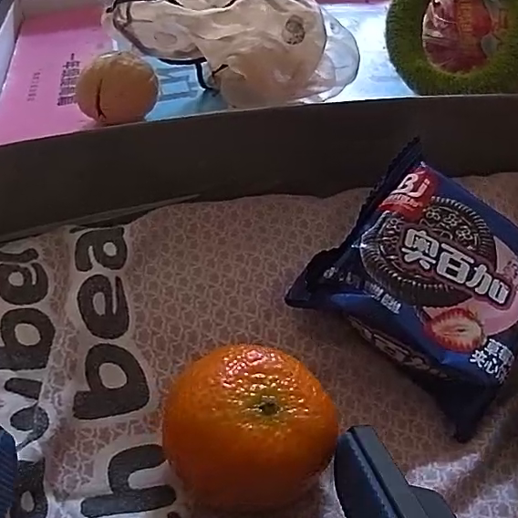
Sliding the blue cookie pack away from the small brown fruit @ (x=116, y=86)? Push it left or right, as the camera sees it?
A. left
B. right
B.
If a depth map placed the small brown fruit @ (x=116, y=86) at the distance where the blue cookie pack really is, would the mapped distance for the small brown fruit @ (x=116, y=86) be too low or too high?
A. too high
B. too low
B.
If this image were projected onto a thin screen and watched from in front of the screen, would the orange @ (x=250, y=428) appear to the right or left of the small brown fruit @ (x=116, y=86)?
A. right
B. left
A.
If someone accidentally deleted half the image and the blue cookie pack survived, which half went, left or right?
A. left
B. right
A.
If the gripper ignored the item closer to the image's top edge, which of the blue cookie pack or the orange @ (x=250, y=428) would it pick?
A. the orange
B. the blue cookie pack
A.
